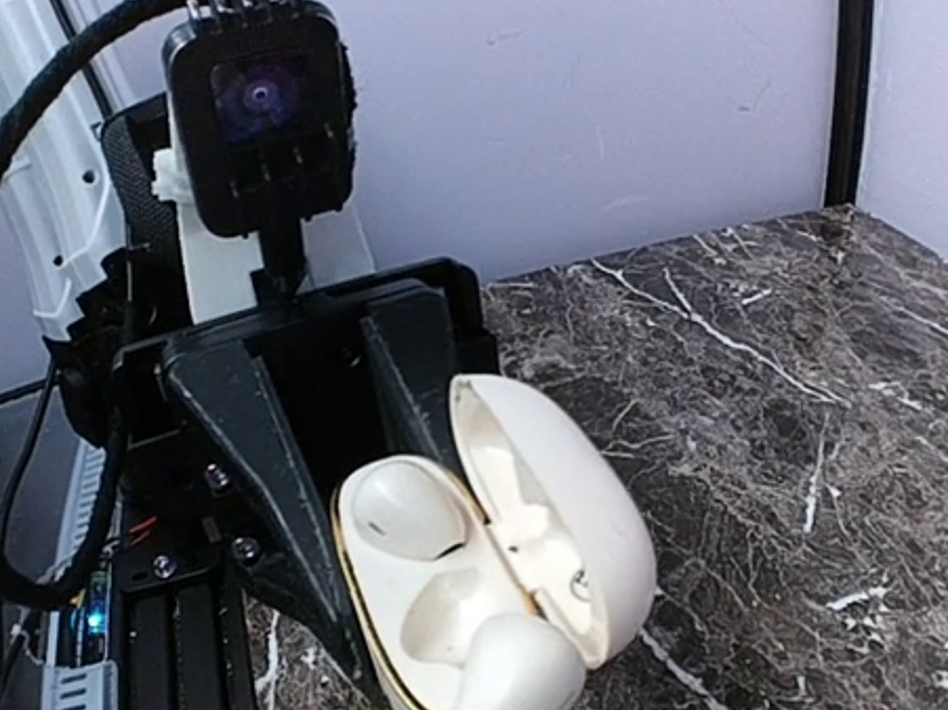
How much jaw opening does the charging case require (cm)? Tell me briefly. Probably around 4.2 cm.
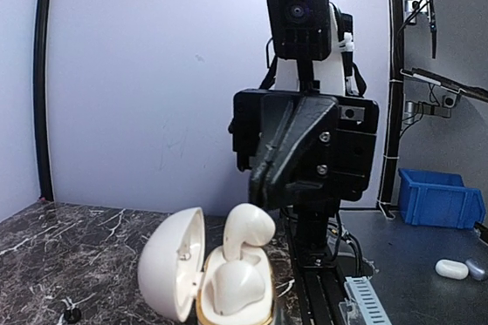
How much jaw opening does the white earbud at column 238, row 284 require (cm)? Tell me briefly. Probably around 1.4 cm.
